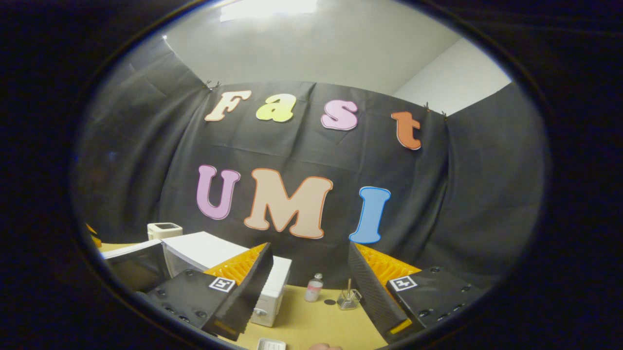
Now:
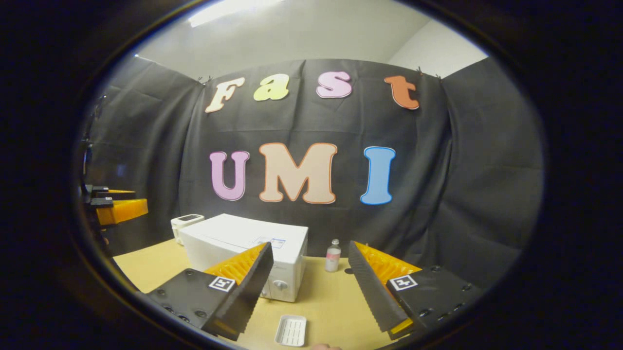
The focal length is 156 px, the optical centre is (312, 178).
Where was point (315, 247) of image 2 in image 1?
[296, 278]
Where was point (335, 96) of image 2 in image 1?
[338, 128]
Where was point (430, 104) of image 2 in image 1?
[431, 144]
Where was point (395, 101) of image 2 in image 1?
[398, 139]
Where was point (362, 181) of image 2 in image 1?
[354, 220]
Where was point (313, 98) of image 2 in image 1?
[316, 127]
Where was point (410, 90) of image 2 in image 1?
[414, 128]
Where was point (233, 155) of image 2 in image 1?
[224, 173]
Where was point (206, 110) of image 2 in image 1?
[206, 117]
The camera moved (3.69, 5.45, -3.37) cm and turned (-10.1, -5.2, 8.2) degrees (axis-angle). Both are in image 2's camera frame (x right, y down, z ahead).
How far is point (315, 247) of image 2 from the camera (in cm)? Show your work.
Same point in image 1: (296, 278)
Lens distortion: too large to triangulate
Depth by eye ≈ 84.6 cm
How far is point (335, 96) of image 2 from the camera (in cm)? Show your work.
Same point in image 1: (338, 128)
Lens distortion: too large to triangulate
Depth by eye ≈ 81.8 cm
